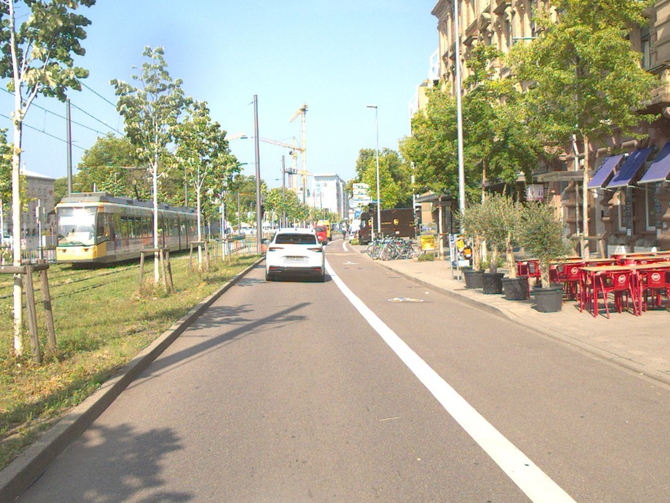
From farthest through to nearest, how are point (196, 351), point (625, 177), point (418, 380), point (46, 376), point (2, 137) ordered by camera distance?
point (2, 137) → point (625, 177) → point (196, 351) → point (418, 380) → point (46, 376)

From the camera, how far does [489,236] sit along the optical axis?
1670cm

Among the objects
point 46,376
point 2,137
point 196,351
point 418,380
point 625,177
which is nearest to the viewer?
point 46,376

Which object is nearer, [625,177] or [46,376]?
[46,376]

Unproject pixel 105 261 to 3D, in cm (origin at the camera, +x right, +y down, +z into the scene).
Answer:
(-1084, 44, 3803)

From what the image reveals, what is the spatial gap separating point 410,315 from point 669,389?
7.27m

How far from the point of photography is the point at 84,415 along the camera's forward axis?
6280mm

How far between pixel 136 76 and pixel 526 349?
1168 cm

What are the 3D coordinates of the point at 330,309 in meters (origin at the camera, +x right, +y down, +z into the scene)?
(-0.08, 1.10, 16.20)

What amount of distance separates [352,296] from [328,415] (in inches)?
503

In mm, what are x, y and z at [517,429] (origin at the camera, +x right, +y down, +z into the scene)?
(1449, 1340, 6556)

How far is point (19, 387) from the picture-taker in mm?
7451

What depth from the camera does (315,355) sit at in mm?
10161

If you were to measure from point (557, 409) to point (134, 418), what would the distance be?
3.61m

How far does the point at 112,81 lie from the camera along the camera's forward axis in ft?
59.6

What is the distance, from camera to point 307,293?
66.9 ft

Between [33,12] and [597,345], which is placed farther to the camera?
[597,345]

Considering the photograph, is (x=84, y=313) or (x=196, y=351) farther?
(x=84, y=313)

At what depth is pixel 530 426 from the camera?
6.54 metres

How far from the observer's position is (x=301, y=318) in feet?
47.8

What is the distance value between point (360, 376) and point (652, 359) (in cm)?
354

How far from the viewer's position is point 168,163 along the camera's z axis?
1893 centimetres

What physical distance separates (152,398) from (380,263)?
30.2 meters
